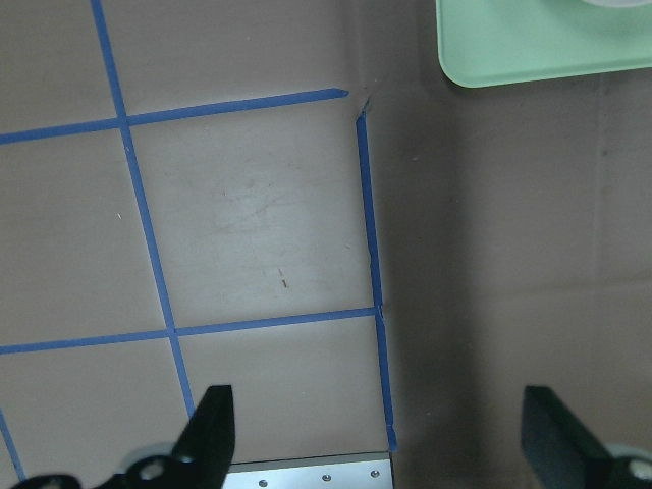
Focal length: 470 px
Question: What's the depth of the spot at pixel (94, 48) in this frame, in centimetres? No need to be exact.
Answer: ~47 cm

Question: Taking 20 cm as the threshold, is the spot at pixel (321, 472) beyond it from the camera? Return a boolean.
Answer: True

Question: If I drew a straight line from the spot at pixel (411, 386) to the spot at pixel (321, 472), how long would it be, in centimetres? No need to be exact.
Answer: ~16 cm

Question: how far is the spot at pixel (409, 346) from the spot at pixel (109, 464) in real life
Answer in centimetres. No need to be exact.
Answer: ~41 cm

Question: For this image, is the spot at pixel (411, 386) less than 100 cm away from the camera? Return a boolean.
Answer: True

